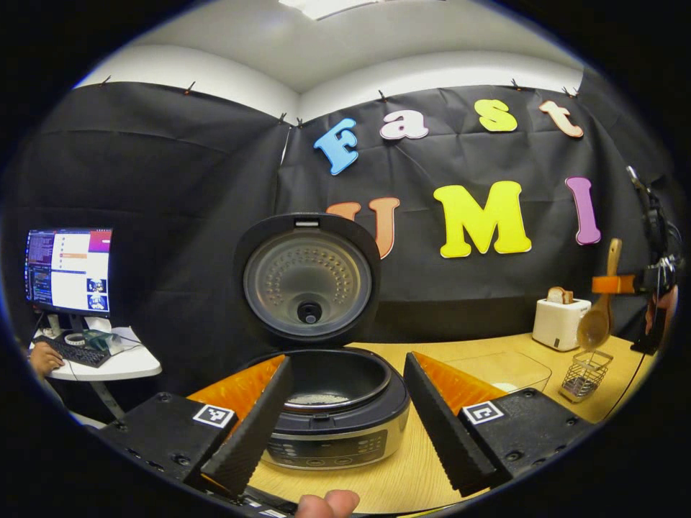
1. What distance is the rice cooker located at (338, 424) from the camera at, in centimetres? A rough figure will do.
15 centimetres
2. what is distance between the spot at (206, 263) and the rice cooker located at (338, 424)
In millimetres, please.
800 millimetres
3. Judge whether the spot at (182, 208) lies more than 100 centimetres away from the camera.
no
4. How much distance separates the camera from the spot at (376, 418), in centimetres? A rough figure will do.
16 centimetres
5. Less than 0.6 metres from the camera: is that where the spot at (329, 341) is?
yes
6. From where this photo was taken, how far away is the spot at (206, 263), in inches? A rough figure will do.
29 inches
